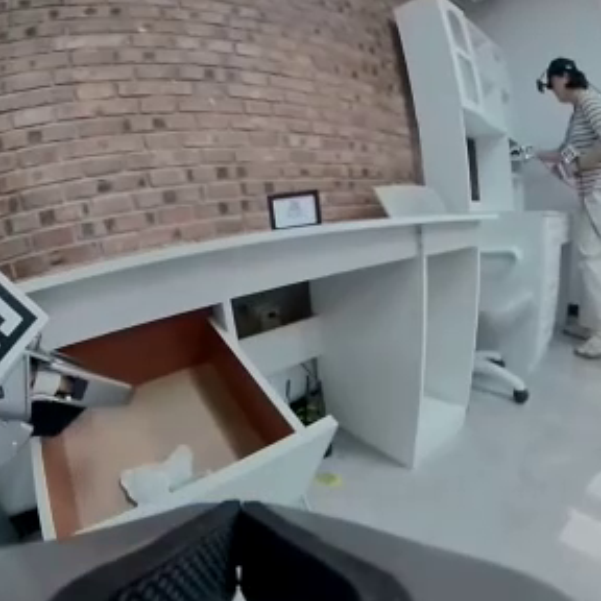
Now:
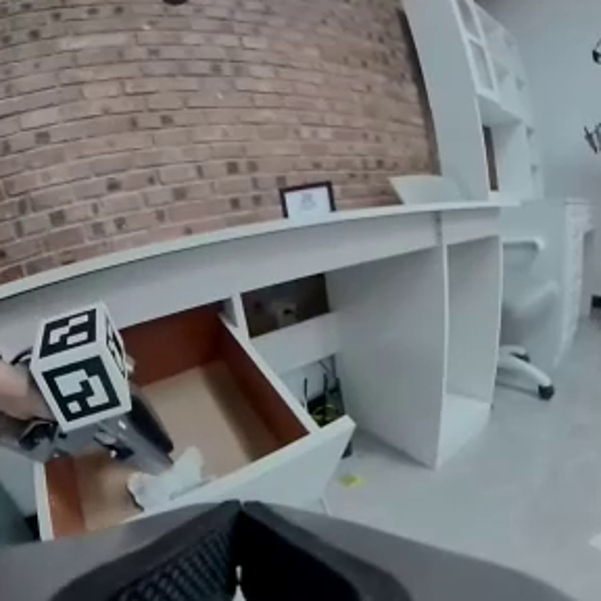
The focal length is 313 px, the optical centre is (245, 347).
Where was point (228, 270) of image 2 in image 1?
[217, 276]
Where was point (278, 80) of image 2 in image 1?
[270, 87]
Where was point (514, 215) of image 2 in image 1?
[493, 227]
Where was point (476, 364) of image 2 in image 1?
[453, 368]
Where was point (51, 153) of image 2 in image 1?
[42, 152]
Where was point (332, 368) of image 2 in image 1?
[314, 370]
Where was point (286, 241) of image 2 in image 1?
[273, 250]
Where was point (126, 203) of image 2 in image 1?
[116, 204]
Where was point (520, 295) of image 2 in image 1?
[497, 303]
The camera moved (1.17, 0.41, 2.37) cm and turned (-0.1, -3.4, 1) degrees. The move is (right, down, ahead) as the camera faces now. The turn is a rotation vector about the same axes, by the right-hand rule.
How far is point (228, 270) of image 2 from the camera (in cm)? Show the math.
Match in image 1: (217, 276)
Lens distortion: small
Corrected for the turn = (217, 276) rotated by (0.1, 3.4, -1) degrees = (234, 276)
Shift in x = 234 - 228 = 6 px, too small to triangulate
Depth by eye ≈ 43.5 cm
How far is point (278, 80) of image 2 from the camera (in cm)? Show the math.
Match in image 1: (270, 87)
Lens distortion: too large to triangulate
Depth by eye ≈ 91.3 cm
